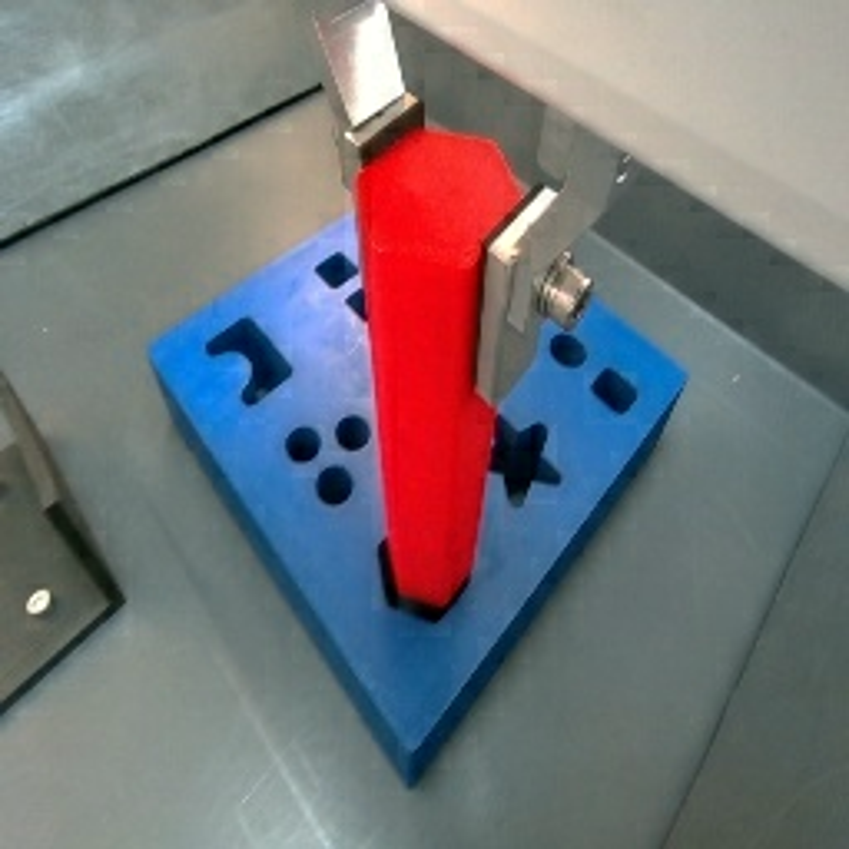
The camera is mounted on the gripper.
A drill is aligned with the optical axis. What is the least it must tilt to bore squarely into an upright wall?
51 degrees
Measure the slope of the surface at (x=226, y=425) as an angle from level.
0 degrees
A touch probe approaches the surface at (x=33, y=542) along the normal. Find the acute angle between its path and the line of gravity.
1 degree
